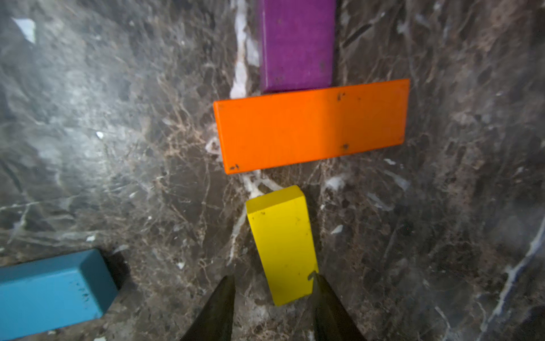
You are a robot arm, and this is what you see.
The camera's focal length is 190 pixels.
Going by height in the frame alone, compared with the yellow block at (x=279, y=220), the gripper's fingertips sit lower.
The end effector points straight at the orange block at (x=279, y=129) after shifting 3 mm right and 67 mm up.
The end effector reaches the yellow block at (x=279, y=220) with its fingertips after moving 4 mm right, 26 mm up and 13 mm forward.
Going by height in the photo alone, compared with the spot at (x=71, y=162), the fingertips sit lower.
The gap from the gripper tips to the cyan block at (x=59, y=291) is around 96 mm.
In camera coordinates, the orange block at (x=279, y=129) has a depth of 82 mm.
